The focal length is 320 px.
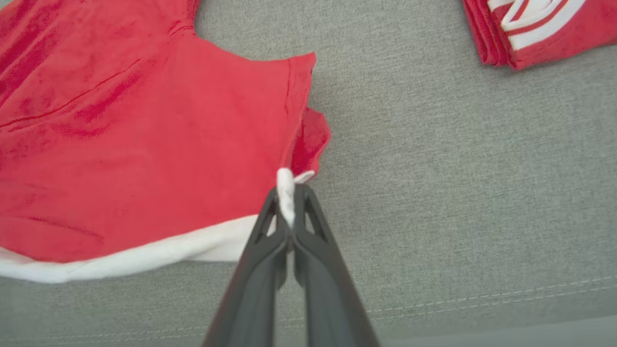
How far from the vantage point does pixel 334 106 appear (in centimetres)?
21.9

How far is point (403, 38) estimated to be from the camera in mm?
224

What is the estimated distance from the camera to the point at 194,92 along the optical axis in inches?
7.69

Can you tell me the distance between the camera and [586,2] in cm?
19.1

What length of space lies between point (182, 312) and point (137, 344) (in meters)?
0.042

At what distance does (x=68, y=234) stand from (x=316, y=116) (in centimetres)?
18.0

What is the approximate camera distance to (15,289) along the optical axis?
224mm

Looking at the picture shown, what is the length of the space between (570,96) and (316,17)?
0.172m

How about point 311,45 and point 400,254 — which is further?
point 311,45

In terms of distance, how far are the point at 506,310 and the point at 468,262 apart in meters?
0.032

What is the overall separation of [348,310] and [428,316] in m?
0.157

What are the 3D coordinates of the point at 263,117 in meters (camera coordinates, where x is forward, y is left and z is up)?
(0.180, 0.026, 0.032)

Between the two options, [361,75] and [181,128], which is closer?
[181,128]

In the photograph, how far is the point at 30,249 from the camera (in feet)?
0.604

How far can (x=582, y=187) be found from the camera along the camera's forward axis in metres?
0.194

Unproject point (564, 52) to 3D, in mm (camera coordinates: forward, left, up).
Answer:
(196, -152, 72)

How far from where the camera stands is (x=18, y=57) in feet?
0.816

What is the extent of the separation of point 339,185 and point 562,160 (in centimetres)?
13.2

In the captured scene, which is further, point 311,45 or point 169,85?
point 311,45

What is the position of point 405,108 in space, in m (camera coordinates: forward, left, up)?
(0.214, -0.063, 0.043)

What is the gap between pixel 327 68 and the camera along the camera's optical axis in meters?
0.225
